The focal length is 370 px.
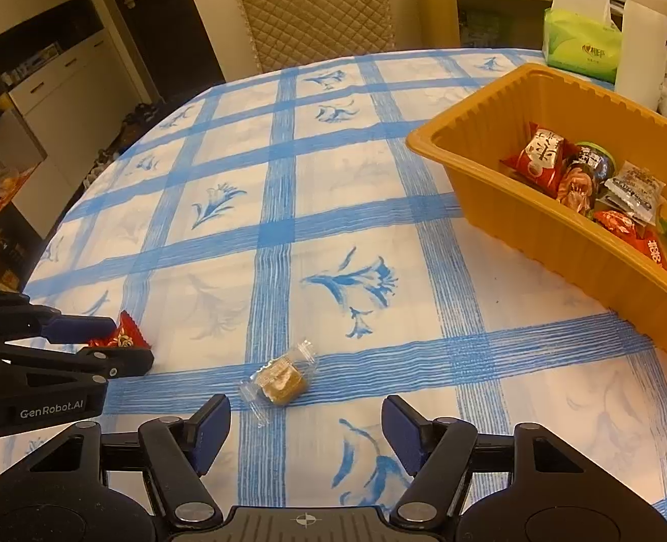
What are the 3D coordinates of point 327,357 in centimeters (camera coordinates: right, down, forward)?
(-0.3, 4.7, 20.5)

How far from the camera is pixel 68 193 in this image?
1.851 meters

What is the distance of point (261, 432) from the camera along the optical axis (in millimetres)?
183

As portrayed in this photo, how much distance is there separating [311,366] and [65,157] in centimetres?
239.5

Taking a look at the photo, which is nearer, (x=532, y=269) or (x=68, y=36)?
(x=532, y=269)

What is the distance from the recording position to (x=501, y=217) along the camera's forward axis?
0.214 meters

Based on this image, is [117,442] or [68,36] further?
[68,36]

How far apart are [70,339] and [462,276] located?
252 millimetres

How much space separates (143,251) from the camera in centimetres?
30.2

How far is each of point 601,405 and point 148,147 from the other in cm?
54.3

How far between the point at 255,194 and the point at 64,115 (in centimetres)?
234.3

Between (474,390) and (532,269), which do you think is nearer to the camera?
(474,390)

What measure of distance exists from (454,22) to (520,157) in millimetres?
789

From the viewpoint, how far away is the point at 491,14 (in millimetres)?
1032

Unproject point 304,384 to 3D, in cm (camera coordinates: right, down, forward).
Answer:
(-1.5, 5.9, 19.2)

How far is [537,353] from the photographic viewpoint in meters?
0.183

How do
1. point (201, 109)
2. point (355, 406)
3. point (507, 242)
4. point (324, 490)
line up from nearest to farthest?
point (324, 490)
point (355, 406)
point (507, 242)
point (201, 109)

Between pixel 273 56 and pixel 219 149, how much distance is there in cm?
81.5

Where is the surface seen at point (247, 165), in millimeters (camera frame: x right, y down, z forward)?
(-82, -104, 352)

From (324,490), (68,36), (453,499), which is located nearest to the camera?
(453,499)

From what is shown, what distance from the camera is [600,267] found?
169mm

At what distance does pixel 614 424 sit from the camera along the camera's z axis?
147mm

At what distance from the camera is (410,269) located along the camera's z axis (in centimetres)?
23.5
